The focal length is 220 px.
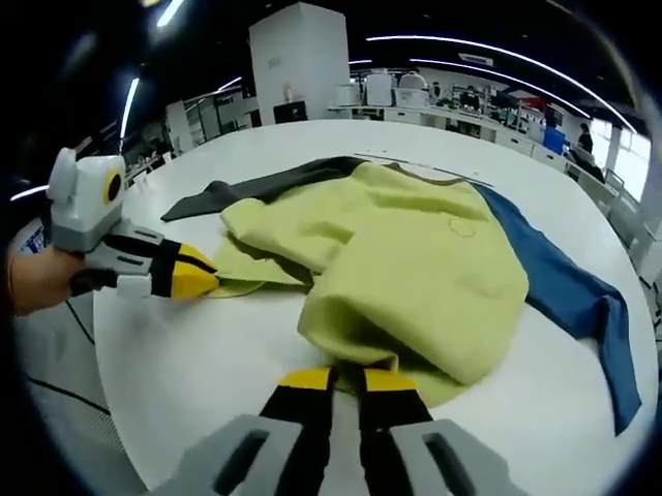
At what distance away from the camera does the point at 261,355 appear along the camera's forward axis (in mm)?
127

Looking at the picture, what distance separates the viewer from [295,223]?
20.5 cm

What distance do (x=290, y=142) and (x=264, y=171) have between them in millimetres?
277

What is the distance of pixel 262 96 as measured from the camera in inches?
83.36

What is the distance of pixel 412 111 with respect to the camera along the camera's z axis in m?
1.633

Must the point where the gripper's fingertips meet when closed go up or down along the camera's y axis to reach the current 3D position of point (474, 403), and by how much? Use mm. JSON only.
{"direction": "down", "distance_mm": 26}

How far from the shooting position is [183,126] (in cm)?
348.4

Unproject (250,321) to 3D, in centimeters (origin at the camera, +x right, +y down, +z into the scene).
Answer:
(-6.6, 4.2, 14.7)

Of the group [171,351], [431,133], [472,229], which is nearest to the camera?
[171,351]

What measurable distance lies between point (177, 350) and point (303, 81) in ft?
9.351

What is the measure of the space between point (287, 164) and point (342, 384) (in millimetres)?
417

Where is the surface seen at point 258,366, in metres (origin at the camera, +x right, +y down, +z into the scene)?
(-0.053, 0.065, 0.122)

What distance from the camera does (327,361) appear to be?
12.4 cm

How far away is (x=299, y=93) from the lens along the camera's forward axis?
6.411 feet

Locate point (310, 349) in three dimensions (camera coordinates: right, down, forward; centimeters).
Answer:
(-1.9, 5.3, 13.0)

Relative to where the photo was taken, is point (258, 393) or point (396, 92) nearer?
point (258, 393)

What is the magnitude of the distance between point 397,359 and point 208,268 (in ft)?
0.562

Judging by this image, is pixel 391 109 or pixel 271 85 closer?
pixel 391 109

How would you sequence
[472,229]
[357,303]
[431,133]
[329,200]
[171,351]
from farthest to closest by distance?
1. [431,133]
2. [329,200]
3. [472,229]
4. [171,351]
5. [357,303]

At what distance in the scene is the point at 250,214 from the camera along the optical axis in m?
0.232

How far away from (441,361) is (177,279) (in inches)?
7.32

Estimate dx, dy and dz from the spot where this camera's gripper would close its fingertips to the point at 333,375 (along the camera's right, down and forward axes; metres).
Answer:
(-0.015, -0.002, -0.032)

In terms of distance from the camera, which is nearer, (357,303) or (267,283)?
(357,303)

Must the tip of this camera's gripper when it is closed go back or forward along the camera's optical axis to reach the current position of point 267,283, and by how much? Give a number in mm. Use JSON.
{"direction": "forward", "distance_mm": 46}

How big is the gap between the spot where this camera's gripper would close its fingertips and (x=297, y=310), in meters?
0.054

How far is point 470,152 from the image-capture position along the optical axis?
1.488 ft

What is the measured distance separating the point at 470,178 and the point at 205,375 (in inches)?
17.56
